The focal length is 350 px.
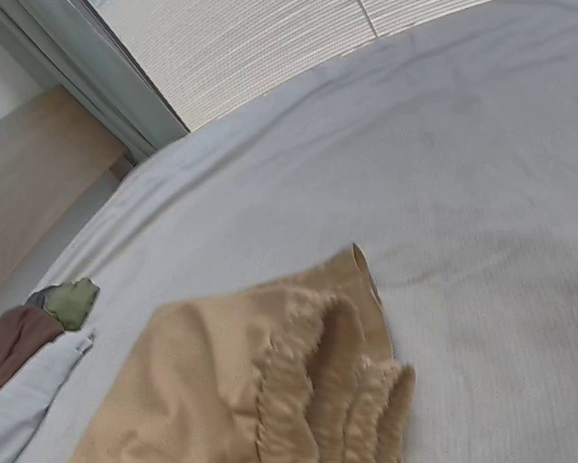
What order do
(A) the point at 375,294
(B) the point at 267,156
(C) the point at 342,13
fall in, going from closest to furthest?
1. (A) the point at 375,294
2. (B) the point at 267,156
3. (C) the point at 342,13

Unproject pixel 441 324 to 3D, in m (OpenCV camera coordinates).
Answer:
(0.082, 0.046, 0.173)

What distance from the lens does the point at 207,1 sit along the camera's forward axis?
1.102 m

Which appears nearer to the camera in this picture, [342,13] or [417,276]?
[417,276]

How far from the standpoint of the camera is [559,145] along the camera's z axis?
0.234 m

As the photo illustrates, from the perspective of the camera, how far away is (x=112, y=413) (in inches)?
8.21

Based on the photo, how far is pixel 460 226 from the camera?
22.2 cm

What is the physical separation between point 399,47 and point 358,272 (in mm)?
694

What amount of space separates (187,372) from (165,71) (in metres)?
1.335

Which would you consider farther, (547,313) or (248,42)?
(248,42)

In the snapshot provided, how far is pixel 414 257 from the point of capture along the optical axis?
22.1 cm

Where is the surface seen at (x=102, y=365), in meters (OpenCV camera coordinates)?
(-0.210, 0.141, 0.342)

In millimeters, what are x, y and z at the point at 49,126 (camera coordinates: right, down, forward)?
(-850, -421, 1133)

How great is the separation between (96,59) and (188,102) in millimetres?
373

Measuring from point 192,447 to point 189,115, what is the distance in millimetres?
1369

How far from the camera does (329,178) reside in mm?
375

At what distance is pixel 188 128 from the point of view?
4.546 feet

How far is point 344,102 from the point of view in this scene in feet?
1.862

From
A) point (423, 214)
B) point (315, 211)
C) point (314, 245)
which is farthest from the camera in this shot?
point (315, 211)

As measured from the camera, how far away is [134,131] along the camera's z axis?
1313mm

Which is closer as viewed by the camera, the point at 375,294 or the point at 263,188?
the point at 375,294

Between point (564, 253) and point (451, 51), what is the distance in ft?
1.636

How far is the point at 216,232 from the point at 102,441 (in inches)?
10.87
